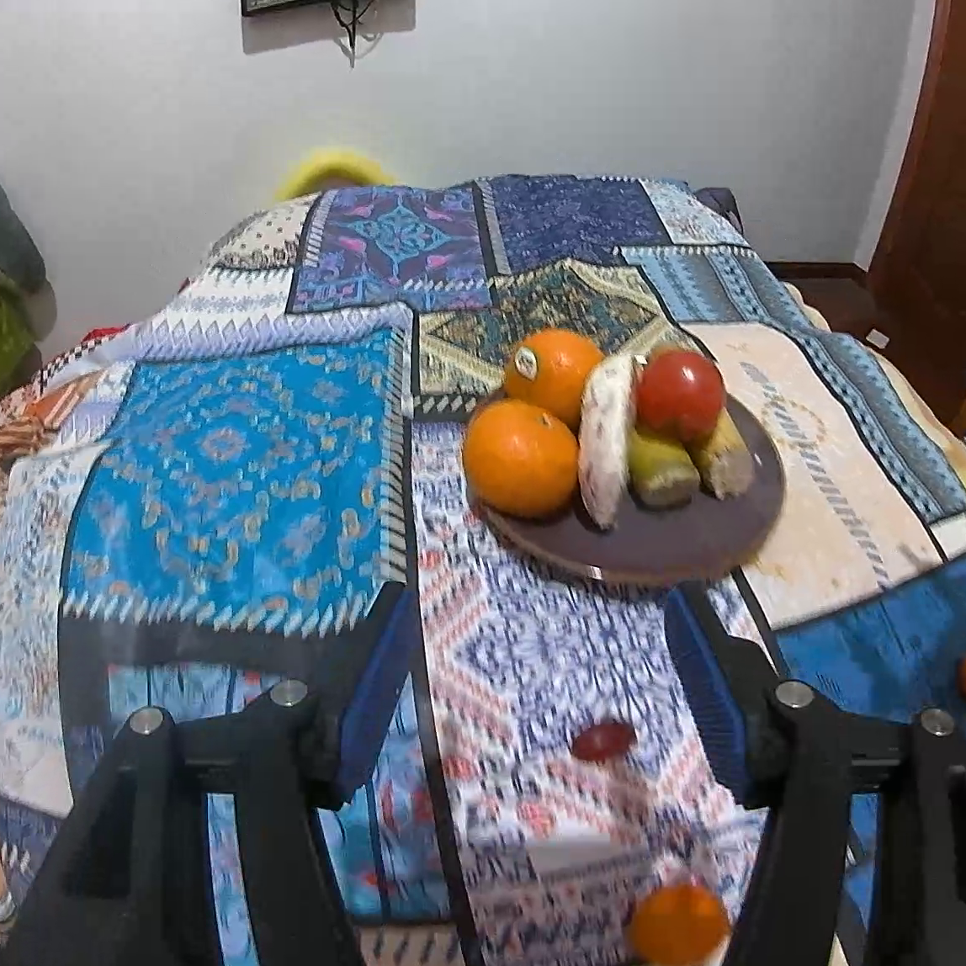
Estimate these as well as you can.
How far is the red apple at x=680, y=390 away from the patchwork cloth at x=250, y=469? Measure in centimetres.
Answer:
25.8 centimetres
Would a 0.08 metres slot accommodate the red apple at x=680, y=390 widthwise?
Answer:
yes
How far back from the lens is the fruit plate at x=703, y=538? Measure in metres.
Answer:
0.273 metres
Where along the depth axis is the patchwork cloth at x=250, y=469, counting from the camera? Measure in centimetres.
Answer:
28.4 centimetres
